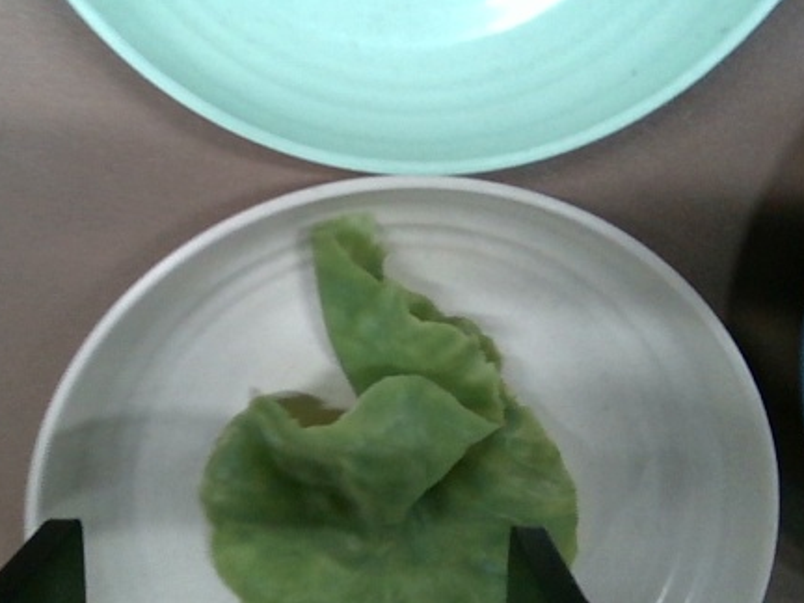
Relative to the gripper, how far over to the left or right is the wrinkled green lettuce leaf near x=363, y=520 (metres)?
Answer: right 0.016 metres
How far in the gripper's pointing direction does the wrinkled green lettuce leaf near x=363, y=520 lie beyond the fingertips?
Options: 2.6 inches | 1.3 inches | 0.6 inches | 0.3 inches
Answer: 1.3 inches
